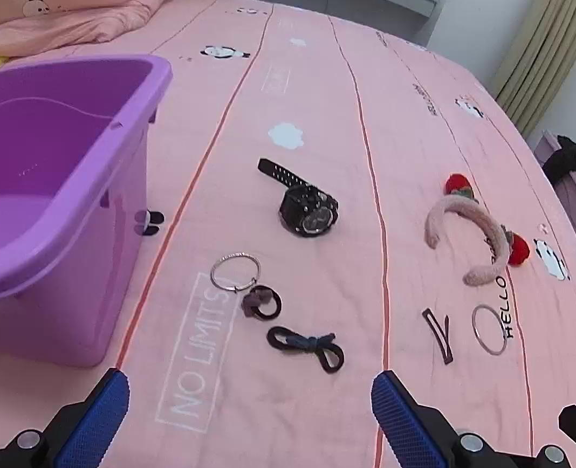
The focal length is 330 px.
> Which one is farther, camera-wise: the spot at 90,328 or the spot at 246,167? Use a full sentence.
When the spot at 90,328 and the spot at 246,167 are compared by camera distance, the farther is the spot at 246,167.
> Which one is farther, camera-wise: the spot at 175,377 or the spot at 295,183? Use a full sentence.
When the spot at 175,377 and the spot at 295,183 are compared by camera distance, the farther is the spot at 295,183.
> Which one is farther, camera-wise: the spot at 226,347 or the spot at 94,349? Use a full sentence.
When the spot at 226,347 and the spot at 94,349 are compared by camera distance, the farther is the spot at 226,347.
